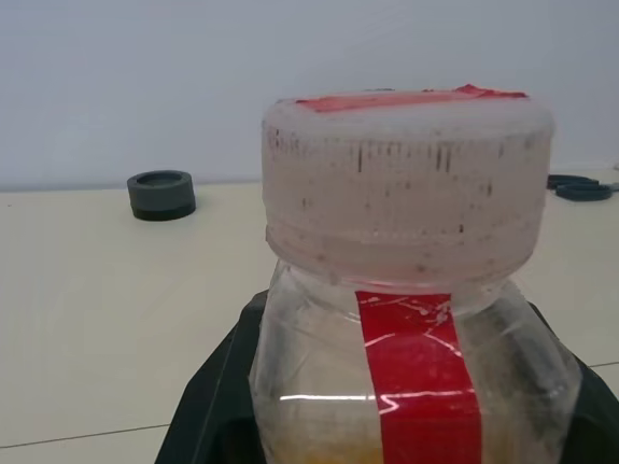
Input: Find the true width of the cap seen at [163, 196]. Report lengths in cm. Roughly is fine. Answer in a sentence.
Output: The physical width of the cap seen at [163, 196] comes out to 6 centimeters.
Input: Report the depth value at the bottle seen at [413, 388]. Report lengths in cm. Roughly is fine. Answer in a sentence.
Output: The distance from the camera to the bottle seen at [413, 388] is 6 centimeters.
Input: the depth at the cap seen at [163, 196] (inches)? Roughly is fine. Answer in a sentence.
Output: In this image, the depth of the cap seen at [163, 196] is roughly 16 inches.
